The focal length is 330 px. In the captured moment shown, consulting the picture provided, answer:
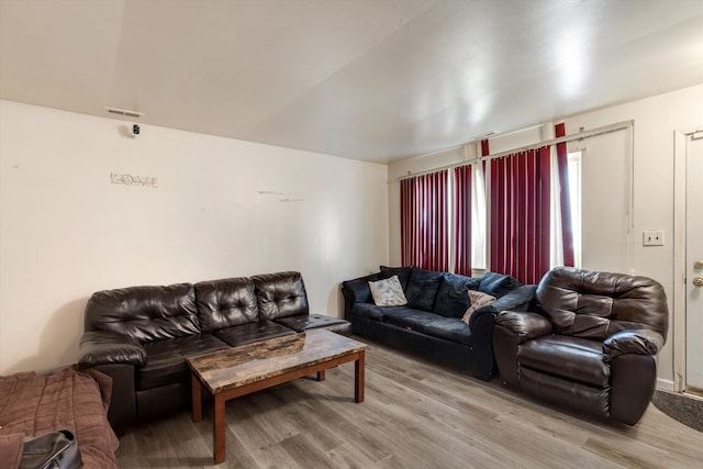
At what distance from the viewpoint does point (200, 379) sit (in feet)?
6.92

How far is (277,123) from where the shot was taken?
325cm

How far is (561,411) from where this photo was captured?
245 centimetres

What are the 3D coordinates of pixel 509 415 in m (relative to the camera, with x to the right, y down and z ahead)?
(1.16, 1.33, 2.40)

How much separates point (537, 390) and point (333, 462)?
1.65m

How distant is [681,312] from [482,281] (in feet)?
5.18

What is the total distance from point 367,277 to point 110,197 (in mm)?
3105

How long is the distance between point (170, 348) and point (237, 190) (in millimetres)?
1833

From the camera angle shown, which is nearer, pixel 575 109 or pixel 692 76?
pixel 692 76

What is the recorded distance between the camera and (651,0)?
1.59m

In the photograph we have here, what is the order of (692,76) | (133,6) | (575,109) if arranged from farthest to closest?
(575,109), (692,76), (133,6)

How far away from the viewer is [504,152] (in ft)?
12.1

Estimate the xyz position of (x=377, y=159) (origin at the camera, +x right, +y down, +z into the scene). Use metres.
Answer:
(0.39, -1.13, 4.94)

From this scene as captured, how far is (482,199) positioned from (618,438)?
8.59ft

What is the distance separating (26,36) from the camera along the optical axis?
5.78ft

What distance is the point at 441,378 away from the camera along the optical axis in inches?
120

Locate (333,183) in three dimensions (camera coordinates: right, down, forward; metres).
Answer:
(-0.26, -0.72, 4.62)

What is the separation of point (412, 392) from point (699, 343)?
231cm

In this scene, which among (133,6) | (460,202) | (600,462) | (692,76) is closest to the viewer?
(133,6)

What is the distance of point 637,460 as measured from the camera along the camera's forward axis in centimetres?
190

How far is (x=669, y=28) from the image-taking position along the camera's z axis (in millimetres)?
1827

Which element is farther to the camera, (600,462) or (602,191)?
(602,191)

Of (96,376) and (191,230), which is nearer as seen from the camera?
(96,376)
